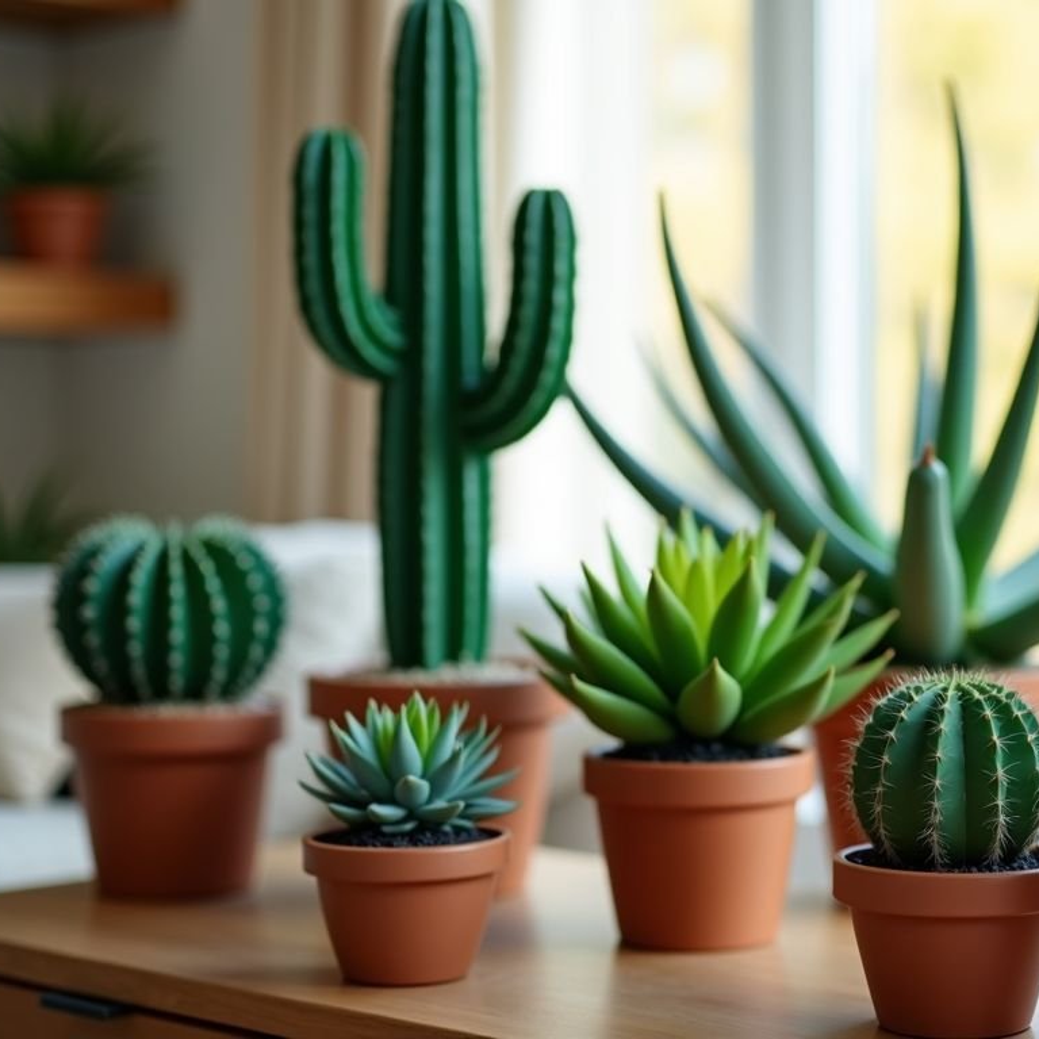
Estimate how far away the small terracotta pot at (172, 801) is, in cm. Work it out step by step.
Endpoints: (61, 735), (281, 735)
True size ≈ 15.2 cm
Size in the image = 281 - 61 = 220 px
Focal length ≈ 1970 px
Distance = focal length · true size / size in the image = 1970 · 15.2 / 220 = 136.1 cm
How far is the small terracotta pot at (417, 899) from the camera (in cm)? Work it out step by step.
Endpoints: (302, 863), (505, 863)
True size ≈ 11.2 cm
Size in the image = 505 - 302 = 203 px
Distance = focal length · true size / size in the image = 1970 · 11.2 / 203 = 108.7 cm
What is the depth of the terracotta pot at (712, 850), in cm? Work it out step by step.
Endpoints: (582, 774), (815, 774)
True size ≈ 14.0 cm
Size in the image = 815 - 582 = 233 px
Distance = focal length · true size / size in the image = 1970 · 14.0 / 233 = 118.4 cm
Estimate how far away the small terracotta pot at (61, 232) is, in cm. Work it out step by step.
Endpoints: (5, 213), (106, 213)
True size ≈ 15.1 cm
Size in the image = 106 - 5 = 101 px
Distance = focal length · true size / size in the image = 1970 · 15.1 / 101 = 294.5 cm
